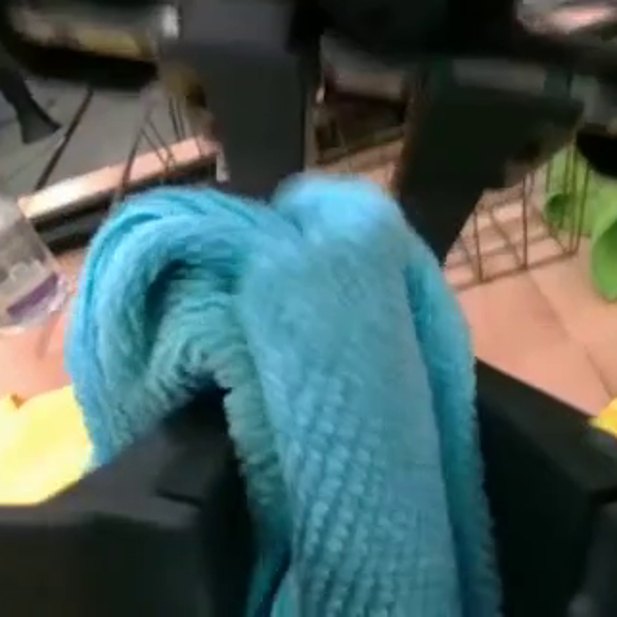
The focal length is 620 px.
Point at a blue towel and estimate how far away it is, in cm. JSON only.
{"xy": [332, 378], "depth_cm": 7.3}
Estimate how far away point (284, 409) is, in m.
0.07
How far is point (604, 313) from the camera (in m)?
0.35
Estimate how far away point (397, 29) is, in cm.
12.7
